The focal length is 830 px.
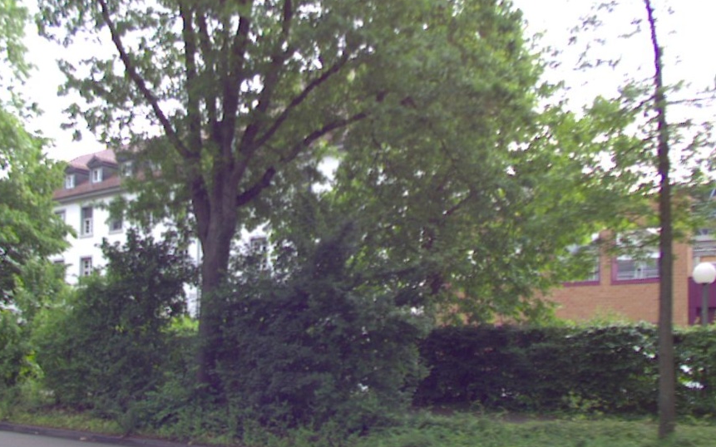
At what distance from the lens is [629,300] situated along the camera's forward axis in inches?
1318

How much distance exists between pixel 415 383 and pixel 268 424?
2417mm

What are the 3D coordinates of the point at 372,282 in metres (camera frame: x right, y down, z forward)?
(0.19, 0.90, 12.97)

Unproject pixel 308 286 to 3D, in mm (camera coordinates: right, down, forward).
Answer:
(-785, 966, 13107)

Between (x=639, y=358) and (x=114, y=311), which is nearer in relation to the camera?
(x=114, y=311)

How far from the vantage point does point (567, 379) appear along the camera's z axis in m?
19.1

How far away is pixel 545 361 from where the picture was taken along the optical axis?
20954 millimetres

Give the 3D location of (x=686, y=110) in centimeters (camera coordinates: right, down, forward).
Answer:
(384, -125, 1069)

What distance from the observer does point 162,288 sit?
15.5 metres

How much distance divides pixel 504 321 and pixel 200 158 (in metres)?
9.52

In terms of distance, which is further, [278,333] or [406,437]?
[278,333]

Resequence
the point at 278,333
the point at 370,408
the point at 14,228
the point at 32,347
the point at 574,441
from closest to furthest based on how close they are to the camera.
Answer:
1. the point at 574,441
2. the point at 370,408
3. the point at 278,333
4. the point at 32,347
5. the point at 14,228

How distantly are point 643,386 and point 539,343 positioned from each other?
2.39 m

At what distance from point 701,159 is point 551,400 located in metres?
8.31

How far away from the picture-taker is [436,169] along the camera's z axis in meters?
19.5

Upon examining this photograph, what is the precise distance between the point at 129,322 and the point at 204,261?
10.5 ft

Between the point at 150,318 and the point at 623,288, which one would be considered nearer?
the point at 150,318

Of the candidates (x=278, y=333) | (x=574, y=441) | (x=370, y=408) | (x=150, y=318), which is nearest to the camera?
(x=574, y=441)

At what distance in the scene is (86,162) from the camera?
206ft

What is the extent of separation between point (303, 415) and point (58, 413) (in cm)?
604

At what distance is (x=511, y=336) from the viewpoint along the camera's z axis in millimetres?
19901

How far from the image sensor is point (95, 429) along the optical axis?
14688 mm

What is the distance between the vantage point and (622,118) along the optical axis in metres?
11.9
